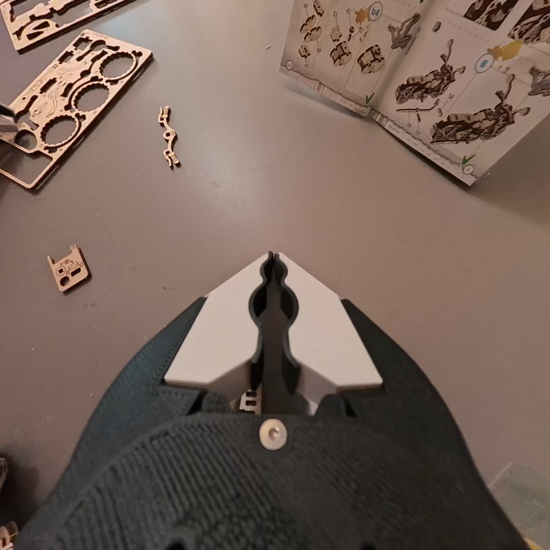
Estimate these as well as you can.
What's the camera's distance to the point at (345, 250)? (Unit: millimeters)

153 millimeters

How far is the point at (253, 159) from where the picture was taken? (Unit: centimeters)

17.8 centimeters

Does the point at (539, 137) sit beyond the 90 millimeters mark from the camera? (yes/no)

yes

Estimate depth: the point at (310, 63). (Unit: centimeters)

17.6 centimeters

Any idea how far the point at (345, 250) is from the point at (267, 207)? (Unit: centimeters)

6.3 centimeters

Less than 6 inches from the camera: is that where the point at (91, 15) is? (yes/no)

no

